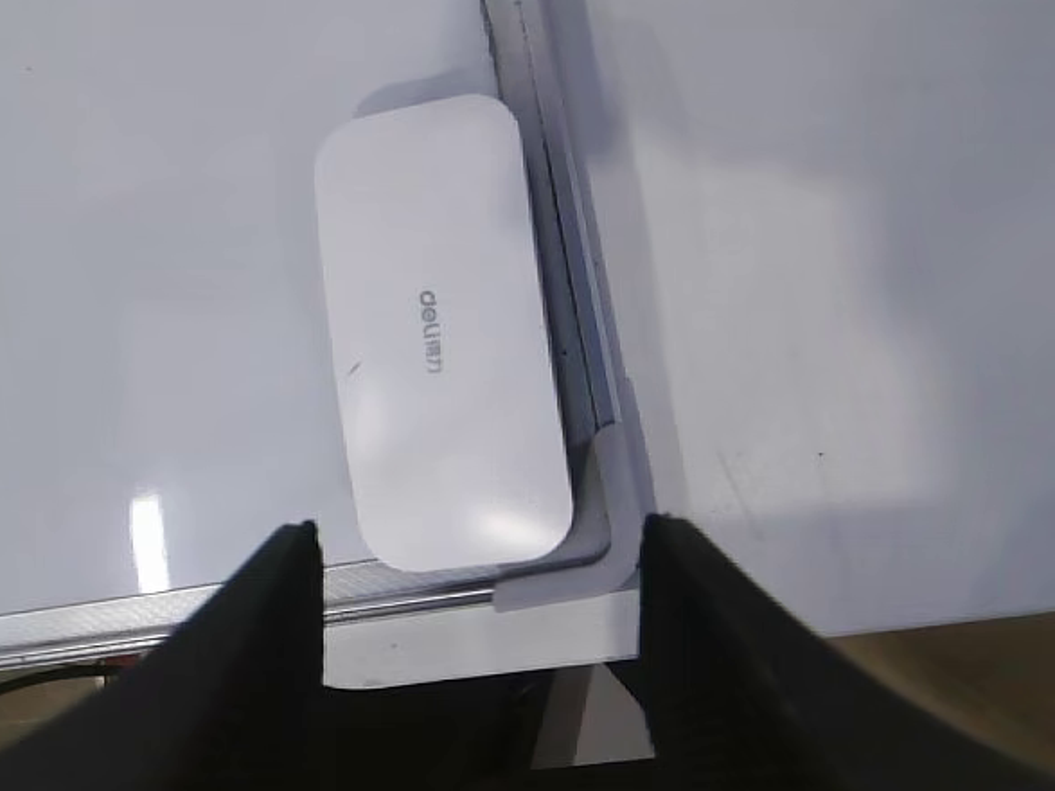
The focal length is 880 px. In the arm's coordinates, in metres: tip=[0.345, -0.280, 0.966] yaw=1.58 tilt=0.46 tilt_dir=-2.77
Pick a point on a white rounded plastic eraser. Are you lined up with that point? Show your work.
White rounded plastic eraser: pixel (441, 360)
Spot straight below the gripper: (542, 485)
Error right in the image ~ -0.028 m
Error up in the image ~ 0.033 m
Image right, in the arm's axes = (cos(yaw), sin(yaw)) = (cos(1.58), sin(1.58)) = (-0.009, 1.000)
Image up, in the arm's axes = (-sin(yaw), cos(yaw)) = (-1.000, -0.009)
Move = error right * image right + error up * image up = -0.028 * (-0.009, 1.000) + 0.033 * (-1.000, -0.009) = (-0.033, -0.028) m
New position = tip + move = (0.345, -0.280) + (-0.033, -0.028) = (0.312, -0.308) m
Distance to move = sqrt((-0.033)**2 + (-0.028)**2) = 0.043 m
Lined up (within 0.02 m)? 0.043 >= 0.02, so no
